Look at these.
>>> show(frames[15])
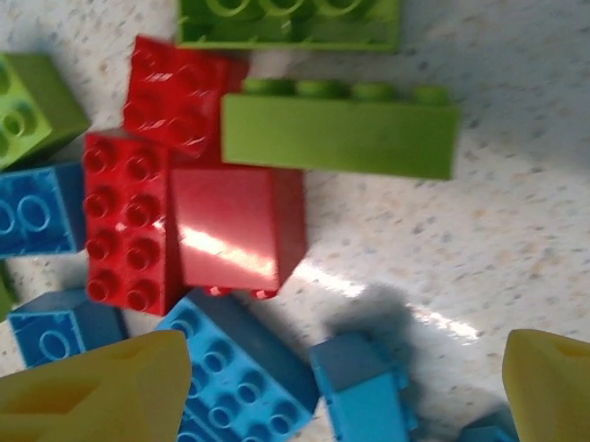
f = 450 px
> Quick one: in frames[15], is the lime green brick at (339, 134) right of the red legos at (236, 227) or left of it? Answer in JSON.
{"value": "right"}
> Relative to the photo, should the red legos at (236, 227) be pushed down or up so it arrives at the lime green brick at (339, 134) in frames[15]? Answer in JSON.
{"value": "up"}
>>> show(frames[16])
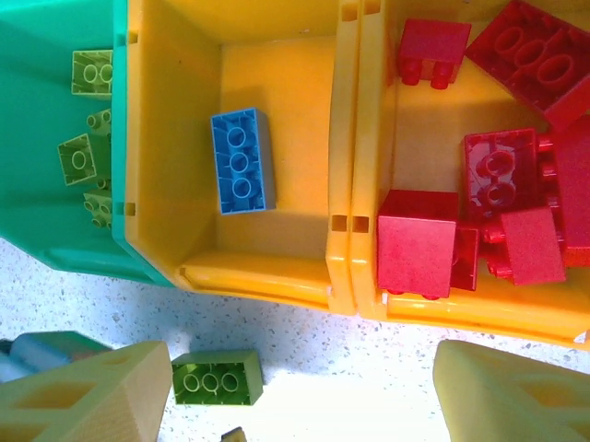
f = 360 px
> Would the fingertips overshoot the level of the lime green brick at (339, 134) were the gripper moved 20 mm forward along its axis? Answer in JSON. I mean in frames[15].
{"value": false}
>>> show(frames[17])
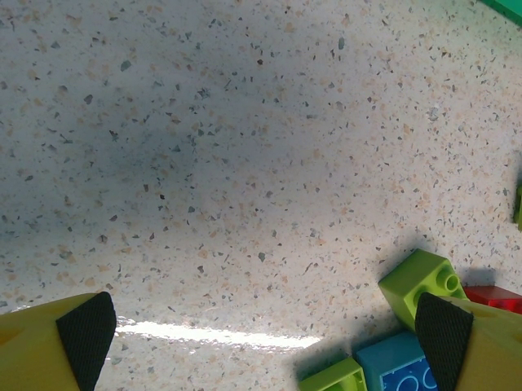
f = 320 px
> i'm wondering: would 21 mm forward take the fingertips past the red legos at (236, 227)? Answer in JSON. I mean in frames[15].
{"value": false}
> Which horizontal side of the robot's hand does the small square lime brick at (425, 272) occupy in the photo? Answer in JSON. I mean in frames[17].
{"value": "right"}
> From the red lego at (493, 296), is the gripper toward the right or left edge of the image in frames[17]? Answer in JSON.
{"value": "left"}
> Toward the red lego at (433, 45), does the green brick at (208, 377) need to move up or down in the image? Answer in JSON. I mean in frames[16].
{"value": "up"}
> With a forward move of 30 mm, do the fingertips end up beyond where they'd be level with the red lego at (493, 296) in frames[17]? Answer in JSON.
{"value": false}
